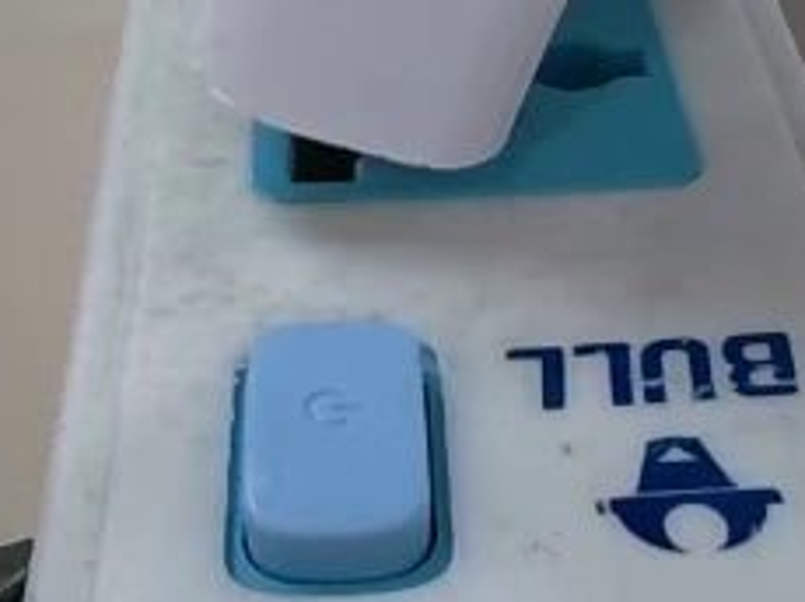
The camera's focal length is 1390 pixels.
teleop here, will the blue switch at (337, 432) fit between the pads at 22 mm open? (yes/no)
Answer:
yes
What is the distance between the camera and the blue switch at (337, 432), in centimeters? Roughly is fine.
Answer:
Somewhere near 8 cm.
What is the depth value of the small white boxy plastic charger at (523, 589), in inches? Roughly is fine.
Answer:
The small white boxy plastic charger at (523, 589) sits about 3 in away.
